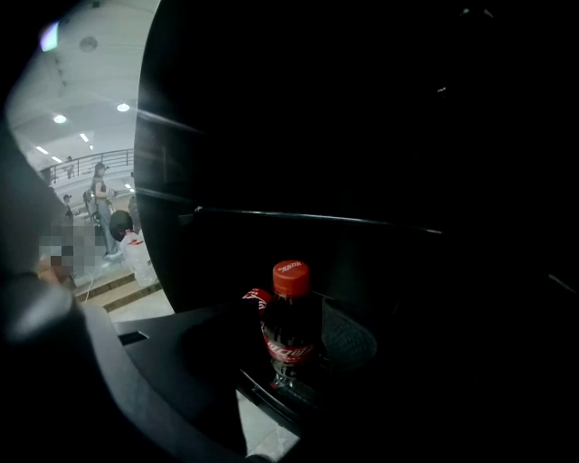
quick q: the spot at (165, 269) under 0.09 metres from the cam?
No.
